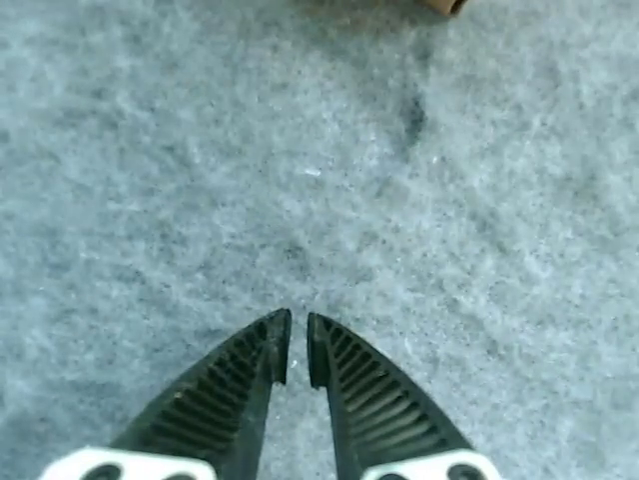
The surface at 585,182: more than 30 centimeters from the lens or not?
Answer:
No
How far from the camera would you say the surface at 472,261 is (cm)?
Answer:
Roughly 14.1 centimeters
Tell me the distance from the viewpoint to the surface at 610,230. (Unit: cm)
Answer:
Roughly 14.9 centimeters
